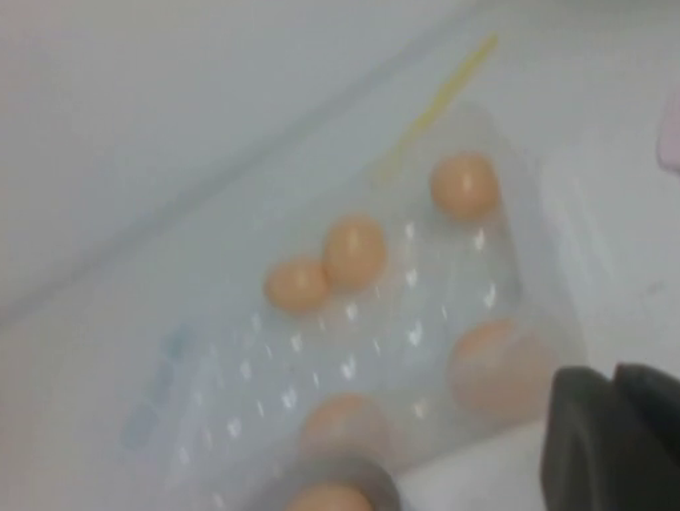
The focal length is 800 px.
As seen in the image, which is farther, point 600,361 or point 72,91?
point 72,91

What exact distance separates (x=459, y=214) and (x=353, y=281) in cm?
9.0

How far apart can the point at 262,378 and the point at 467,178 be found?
21.3cm

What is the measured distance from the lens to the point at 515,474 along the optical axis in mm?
376

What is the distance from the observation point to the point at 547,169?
20.42 inches

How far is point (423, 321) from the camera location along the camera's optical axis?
495 mm

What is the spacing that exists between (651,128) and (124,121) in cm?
54.5

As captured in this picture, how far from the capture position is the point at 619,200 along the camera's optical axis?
0.451 metres

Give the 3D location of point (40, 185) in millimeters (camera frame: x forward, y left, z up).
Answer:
(892, 336, 79)

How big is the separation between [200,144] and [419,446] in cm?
51.3

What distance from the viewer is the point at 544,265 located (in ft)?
1.493

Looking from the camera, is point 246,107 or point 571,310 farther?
point 246,107

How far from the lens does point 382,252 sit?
0.563 m

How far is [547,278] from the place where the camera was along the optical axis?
0.447 meters

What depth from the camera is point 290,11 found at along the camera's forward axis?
2.477 feet

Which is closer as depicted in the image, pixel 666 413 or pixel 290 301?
pixel 666 413

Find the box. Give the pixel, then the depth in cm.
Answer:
(540, 229), 48.1 cm

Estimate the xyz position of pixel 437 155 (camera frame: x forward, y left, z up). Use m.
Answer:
(0.624, -0.074, 0.077)
